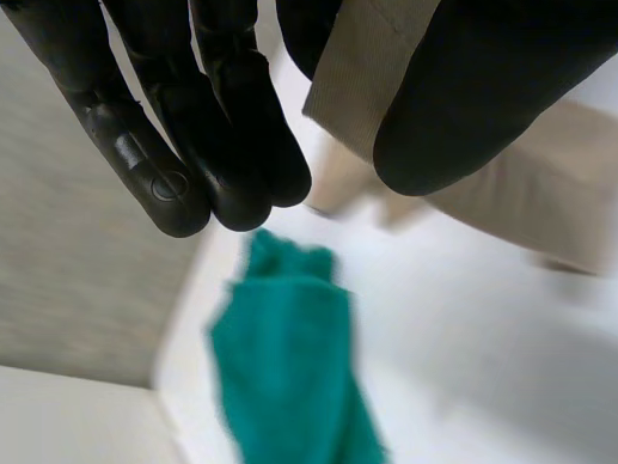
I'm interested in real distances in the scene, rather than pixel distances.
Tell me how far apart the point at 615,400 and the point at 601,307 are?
54 mm

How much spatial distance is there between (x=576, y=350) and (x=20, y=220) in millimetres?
713

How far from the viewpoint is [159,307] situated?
819 mm

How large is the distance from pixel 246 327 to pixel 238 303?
0.04 meters

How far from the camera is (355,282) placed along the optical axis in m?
0.48

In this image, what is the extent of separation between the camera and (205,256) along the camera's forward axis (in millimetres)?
819

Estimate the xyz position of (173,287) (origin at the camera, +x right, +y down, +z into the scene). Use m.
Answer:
(-0.240, 0.099, 0.824)

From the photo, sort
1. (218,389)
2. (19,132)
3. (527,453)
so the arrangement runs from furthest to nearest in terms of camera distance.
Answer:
1. (19,132)
2. (218,389)
3. (527,453)

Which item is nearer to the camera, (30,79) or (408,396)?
(408,396)

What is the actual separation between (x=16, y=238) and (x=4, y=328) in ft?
0.47

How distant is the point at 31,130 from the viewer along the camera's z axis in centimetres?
66.2

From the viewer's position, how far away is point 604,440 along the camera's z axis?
0.27 m

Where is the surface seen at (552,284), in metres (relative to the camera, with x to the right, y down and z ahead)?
(0.164, 0.035, 0.321)

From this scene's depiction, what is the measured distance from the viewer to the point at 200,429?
2.110 ft

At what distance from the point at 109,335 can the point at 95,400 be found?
0.11 metres

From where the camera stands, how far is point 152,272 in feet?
2.62

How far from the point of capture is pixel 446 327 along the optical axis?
375mm

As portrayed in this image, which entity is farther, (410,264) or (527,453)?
(410,264)

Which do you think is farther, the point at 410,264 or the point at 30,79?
the point at 30,79

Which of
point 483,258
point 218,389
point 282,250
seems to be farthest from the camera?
point 282,250

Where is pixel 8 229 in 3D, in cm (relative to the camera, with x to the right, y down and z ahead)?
(-44.4, -0.4, 67.3)

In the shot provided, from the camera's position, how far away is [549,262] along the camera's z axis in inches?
12.93

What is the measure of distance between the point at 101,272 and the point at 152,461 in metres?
0.31
